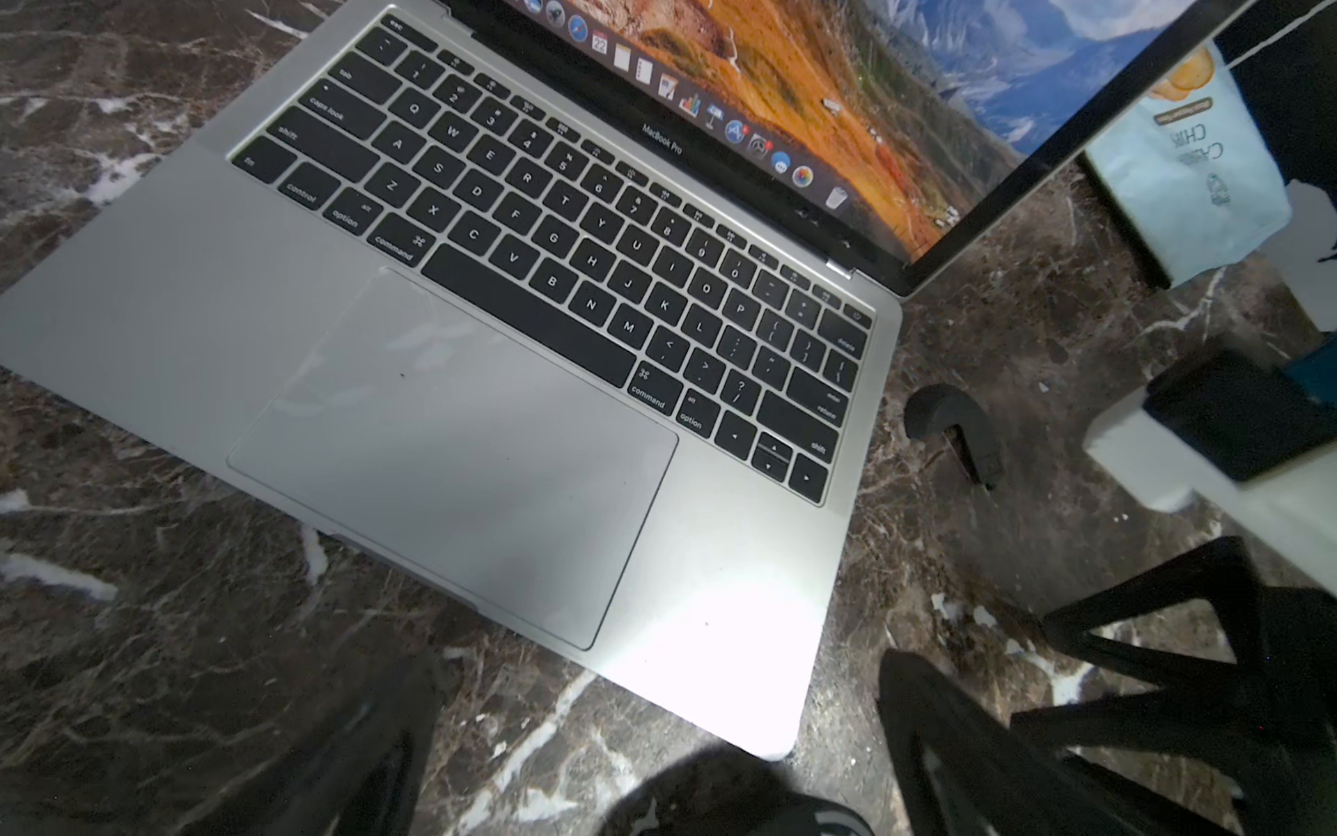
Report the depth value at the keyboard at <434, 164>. Close to 8.1 inches.
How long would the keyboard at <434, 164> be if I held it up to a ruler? I make the keyboard at <434, 164> about 10.8 inches.
